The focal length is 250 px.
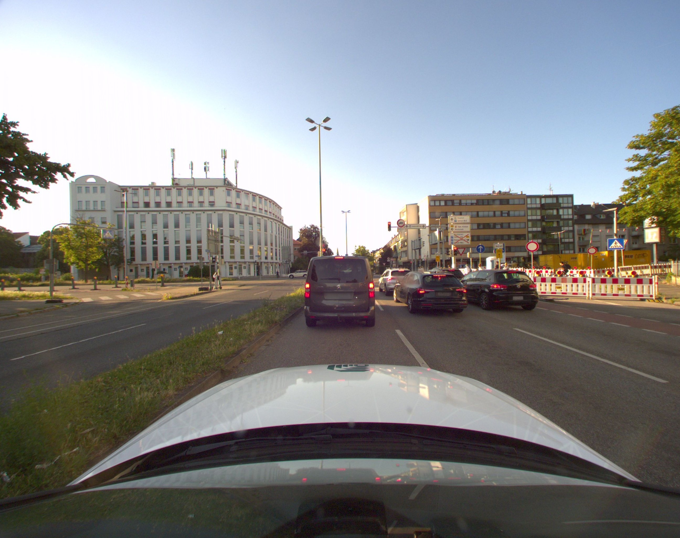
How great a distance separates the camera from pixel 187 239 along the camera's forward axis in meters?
57.7

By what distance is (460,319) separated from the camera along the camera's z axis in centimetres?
750

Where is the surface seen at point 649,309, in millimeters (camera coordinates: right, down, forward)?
(10626, 1458, 8881)

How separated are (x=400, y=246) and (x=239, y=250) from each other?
4354 centimetres

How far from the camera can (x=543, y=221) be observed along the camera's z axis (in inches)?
2397

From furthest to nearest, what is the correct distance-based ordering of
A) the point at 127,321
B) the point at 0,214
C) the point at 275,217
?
the point at 275,217, the point at 0,214, the point at 127,321

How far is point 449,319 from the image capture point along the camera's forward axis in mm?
7561

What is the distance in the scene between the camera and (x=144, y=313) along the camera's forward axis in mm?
10608

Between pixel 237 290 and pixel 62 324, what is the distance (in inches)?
532

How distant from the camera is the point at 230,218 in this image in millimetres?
59121

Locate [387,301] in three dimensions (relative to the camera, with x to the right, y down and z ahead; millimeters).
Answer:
(2012, 1583, 11979)

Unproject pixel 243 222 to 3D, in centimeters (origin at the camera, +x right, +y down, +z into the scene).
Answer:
(-2437, -1069, 6126)

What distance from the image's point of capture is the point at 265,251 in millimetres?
68526

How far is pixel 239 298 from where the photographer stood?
48.1 ft

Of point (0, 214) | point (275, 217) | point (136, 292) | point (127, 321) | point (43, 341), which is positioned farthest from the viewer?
point (275, 217)

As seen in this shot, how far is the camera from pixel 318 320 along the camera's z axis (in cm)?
698

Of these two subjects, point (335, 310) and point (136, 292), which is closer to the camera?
point (335, 310)

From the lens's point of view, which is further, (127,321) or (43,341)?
(127,321)

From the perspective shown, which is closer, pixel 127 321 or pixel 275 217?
pixel 127 321

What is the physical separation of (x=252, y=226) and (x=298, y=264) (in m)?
20.2

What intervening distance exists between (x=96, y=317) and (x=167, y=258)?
2204 inches

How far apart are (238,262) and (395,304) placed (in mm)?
58008

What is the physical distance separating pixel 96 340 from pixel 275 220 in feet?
223
